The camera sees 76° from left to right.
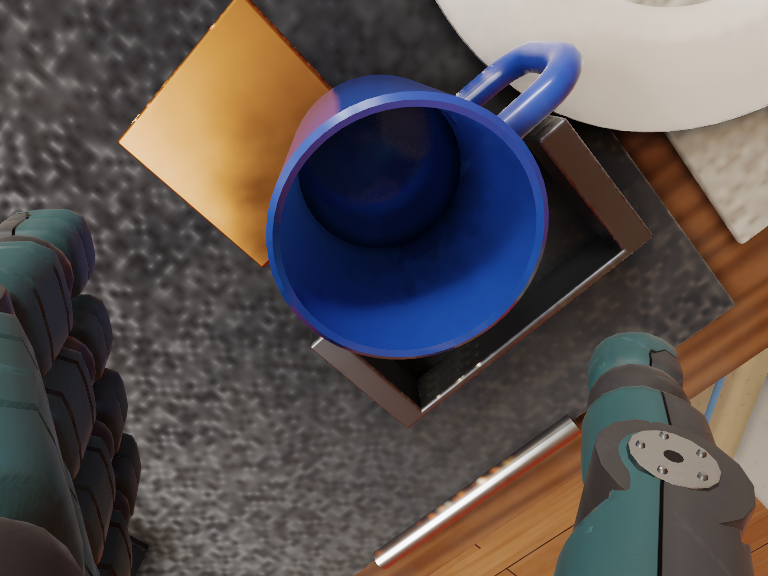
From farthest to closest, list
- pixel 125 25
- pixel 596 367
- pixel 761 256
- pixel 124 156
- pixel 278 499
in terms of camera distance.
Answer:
pixel 278 499, pixel 761 256, pixel 124 156, pixel 125 25, pixel 596 367

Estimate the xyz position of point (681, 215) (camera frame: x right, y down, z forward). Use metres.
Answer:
(0.162, -0.040, 0.266)

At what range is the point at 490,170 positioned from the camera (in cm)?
19.1

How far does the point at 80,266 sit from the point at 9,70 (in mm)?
143

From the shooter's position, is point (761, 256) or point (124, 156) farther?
point (761, 256)

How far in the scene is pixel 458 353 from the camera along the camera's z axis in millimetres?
277

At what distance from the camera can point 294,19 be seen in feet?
0.696

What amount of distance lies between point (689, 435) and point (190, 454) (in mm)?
279

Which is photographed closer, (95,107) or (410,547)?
(95,107)

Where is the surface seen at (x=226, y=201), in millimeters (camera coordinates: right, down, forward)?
(-78, -43, 240)

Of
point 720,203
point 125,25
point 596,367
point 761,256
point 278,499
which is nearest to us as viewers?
point 596,367

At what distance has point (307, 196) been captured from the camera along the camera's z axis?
0.234 metres

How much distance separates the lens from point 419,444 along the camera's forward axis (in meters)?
0.310

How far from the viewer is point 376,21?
214 millimetres

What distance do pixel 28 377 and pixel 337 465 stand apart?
268 mm

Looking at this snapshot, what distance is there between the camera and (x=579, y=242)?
26.0cm

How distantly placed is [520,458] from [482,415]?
41mm

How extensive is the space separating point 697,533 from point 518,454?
0.767ft

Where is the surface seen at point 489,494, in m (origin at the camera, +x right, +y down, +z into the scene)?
(0.069, 0.136, 0.320)

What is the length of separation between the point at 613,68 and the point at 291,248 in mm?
169

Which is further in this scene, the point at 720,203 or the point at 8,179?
the point at 720,203

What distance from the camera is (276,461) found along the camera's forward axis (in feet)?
1.018

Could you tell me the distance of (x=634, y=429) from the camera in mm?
119
